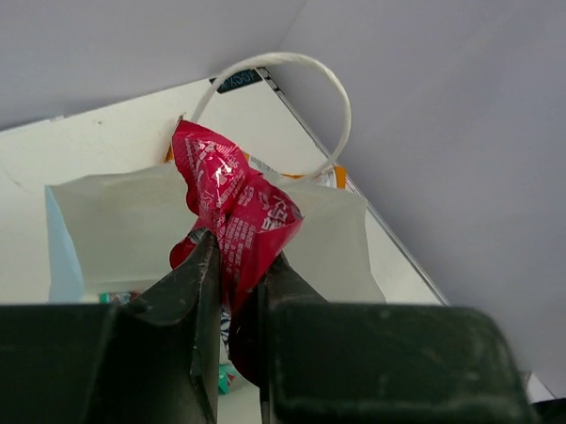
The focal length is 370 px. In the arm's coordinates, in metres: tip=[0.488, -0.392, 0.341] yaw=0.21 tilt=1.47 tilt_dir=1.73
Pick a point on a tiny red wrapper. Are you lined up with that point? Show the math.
Tiny red wrapper: at (233, 203)
Spot straight below the gripper: (124, 362)
Error right in the image ≈ -0.016 m, ignoring height (the point only appears right of the landing spot because of the viewpoint)
Error up in the image ≈ -0.001 m
Image right, in the arm's axes = (cos(yaw), sin(yaw)) = (cos(0.21), sin(0.21)) = (0.978, 0.208)
Image up, in the arm's axes = (-sin(yaw), cos(yaw)) = (-0.208, 0.978)
Move = error right × image right + error up × image up = -0.016 × (0.978, 0.208) + (-0.001) × (-0.208, 0.978) = (-0.015, -0.004) m
Goal = tip + move = (0.488, -0.392) + (-0.015, -0.004) = (0.473, -0.396) m
Length of the move = √((-0.015)² + (-0.004)²) = 0.016 m
Lined up (within 0.02 m)? 0.016 < 0.02, so yes
